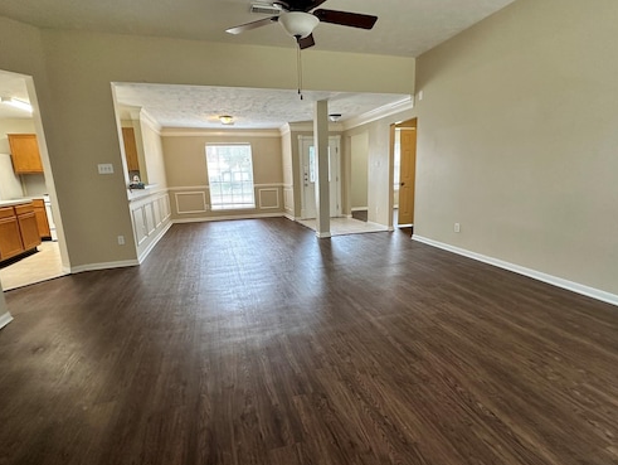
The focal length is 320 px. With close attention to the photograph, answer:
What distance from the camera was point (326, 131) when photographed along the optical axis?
5.91 metres

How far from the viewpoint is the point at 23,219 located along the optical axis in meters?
5.25

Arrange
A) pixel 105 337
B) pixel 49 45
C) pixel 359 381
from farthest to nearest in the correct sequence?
pixel 49 45
pixel 105 337
pixel 359 381

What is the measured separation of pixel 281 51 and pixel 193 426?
469 cm

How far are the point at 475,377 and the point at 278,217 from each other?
25.0ft

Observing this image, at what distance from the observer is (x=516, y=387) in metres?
1.82

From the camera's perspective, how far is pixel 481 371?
77.7 inches

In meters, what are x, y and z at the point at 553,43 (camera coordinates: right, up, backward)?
(2.46, 1.89, -3.24)

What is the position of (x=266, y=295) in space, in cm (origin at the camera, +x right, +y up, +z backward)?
(-45, -67, -334)

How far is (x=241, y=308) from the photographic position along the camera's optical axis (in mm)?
3043

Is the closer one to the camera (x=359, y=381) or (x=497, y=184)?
(x=359, y=381)

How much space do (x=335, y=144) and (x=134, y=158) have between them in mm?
4719

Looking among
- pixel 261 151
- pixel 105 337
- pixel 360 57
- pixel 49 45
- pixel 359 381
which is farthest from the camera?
pixel 261 151

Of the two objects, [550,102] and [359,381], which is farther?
[550,102]

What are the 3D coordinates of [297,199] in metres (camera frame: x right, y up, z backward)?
(-0.30, 0.85, -8.49)

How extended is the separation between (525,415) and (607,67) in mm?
3075

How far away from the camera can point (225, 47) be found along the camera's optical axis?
14.5 ft

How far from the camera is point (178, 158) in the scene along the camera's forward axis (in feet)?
28.4

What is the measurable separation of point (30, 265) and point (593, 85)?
7289mm

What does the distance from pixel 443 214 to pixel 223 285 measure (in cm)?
350

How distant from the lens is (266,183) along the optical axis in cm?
935

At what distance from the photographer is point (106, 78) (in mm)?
4132

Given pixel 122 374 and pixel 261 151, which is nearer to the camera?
pixel 122 374
